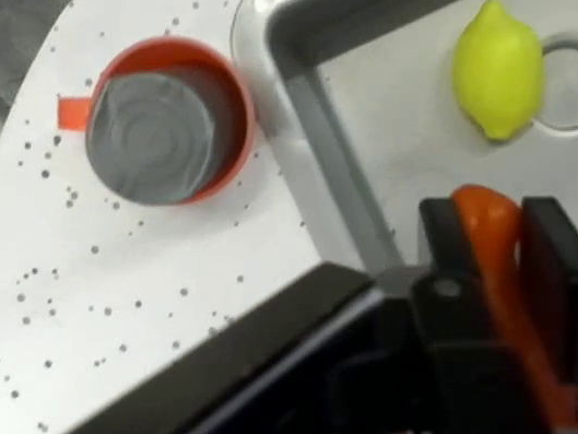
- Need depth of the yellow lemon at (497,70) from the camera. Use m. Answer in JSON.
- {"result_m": 0.326}
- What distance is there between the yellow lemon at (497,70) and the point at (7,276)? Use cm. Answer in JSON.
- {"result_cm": 22.0}
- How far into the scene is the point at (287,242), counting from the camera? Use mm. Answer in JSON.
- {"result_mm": 323}
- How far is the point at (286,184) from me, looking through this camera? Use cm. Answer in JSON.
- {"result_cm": 32.0}
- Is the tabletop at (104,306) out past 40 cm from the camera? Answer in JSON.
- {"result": false}
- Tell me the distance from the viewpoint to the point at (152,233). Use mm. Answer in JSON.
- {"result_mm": 331}
